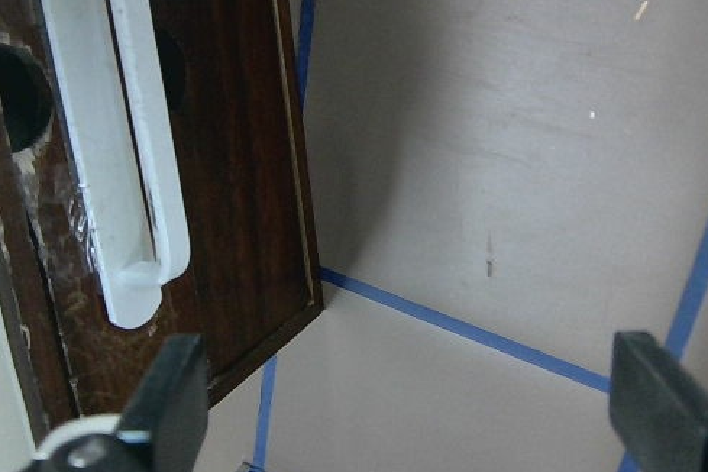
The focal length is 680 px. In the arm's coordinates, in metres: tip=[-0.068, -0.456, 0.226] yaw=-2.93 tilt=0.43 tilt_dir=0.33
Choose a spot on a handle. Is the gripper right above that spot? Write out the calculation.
Handle: at (135, 206)
Going straight down, the gripper lands at: (565, 156)
Error right in the image ≈ -0.152 m
Error up in the image ≈ -0.002 m
Image right, in the arm's axes = (cos(yaw), sin(yaw)) = (cos(-2.93), sin(-2.93)) = (-0.978, -0.210)
Image up, in the arm's axes = (-sin(yaw), cos(yaw)) = (0.210, -0.978)
Move = error right * image right + error up * image up = -0.152 * (-0.978, -0.210) + (-0.002) * (0.210, -0.978) = (0.148, 0.034) m
Target = tip + move = (-0.068, -0.456) + (0.148, 0.034) = (0.080, -0.422) m
Length of the move = sqrt(0.148^2 + 0.034^2) = 0.152 m
Lined up (within 0.02 m)? 0.152 >= 0.02, so no
